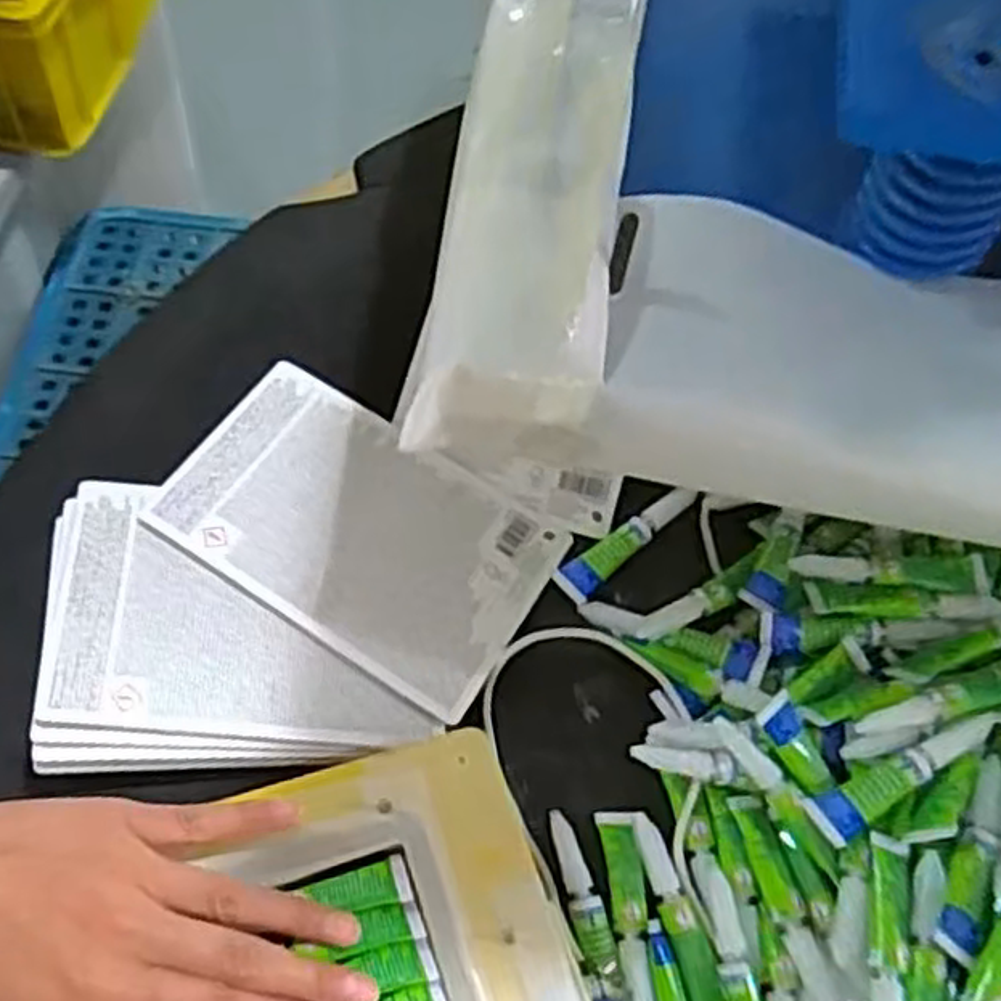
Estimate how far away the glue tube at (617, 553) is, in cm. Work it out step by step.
Opposite edges: (566, 597), (680, 489)
Actual size ≈ 7.3 cm
Size in pixels = sqrt((680 - 566)^2 + (597 - 489)^2) = 157 px
Focal length ≈ 1060 px
Distance = focal length * actual size / size in pixels = 1060 * 7.3 / 157 = 49.3 cm
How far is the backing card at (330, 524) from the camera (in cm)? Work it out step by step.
Opposite edges: (202, 440), (513, 635)
Actual size ≈ 16.8 cm
Size in pixels = sqrt((513 - 202)^2 + (635 - 440)^2) = 367 px
Distance = focal length * actual size / size in pixels = 1060 * 16.8 / 367 = 48.5 cm
